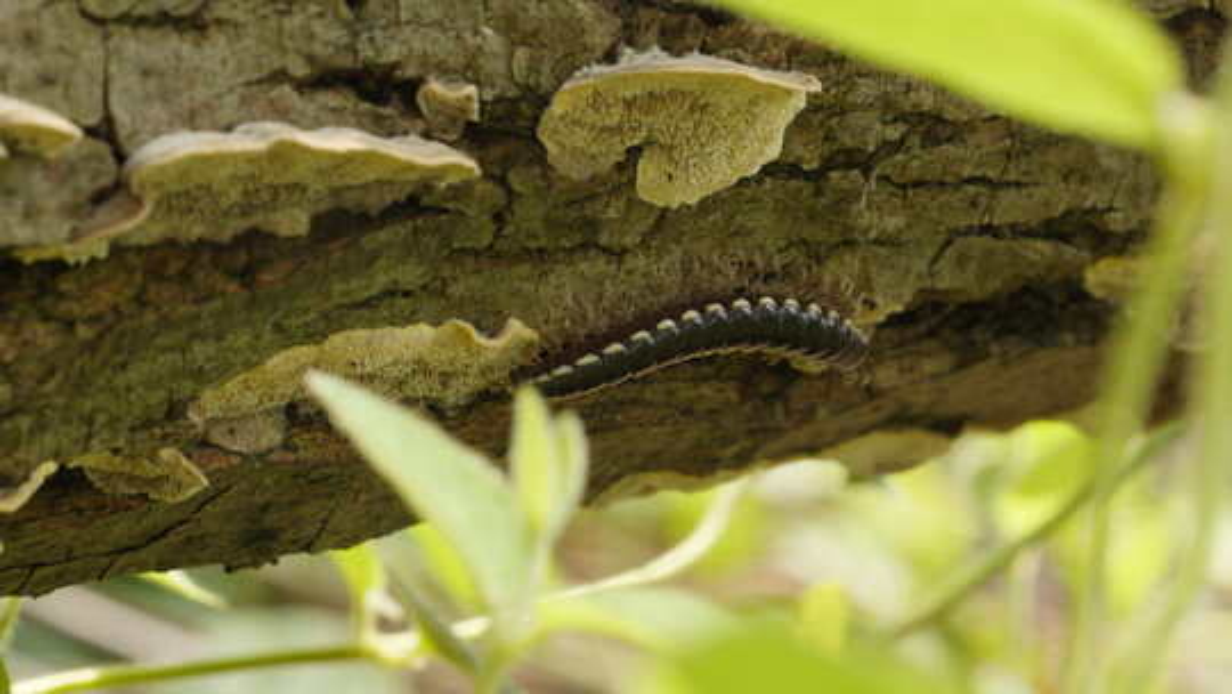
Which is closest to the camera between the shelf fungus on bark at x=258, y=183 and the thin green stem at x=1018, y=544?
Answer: the shelf fungus on bark
